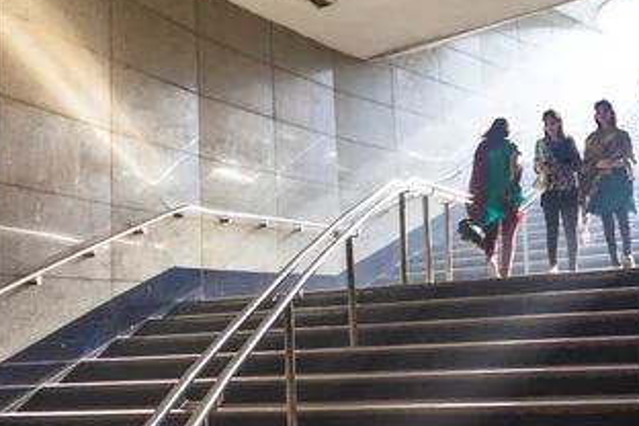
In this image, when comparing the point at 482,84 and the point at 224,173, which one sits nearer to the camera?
the point at 224,173

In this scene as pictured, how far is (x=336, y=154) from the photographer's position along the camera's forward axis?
941cm

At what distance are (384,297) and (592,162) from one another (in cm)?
214

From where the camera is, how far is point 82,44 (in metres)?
6.37

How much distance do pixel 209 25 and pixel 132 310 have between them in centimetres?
269

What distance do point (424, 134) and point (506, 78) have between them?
2.68 metres

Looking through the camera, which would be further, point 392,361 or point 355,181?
point 355,181

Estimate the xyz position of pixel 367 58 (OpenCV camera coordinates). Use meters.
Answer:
(0.55, -1.74, 10.03)

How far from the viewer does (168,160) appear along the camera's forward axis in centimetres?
711

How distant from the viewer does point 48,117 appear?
5932mm

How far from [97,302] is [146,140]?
1.39 meters

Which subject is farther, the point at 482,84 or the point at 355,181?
the point at 482,84

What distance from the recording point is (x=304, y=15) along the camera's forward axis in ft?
28.2

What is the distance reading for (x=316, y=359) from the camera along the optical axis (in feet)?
16.5

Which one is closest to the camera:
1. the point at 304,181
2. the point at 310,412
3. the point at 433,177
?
the point at 310,412

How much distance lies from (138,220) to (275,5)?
267 cm

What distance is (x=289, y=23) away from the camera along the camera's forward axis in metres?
8.77

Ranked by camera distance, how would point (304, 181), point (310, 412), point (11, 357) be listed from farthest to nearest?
point (304, 181), point (11, 357), point (310, 412)

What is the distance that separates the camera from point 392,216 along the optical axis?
10300 mm

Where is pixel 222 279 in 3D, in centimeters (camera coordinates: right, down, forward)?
(-82, 56, 764)

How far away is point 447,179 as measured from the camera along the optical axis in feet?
36.4

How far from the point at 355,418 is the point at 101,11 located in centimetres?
382

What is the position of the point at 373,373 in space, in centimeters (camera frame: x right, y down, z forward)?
(29, 84, 470)
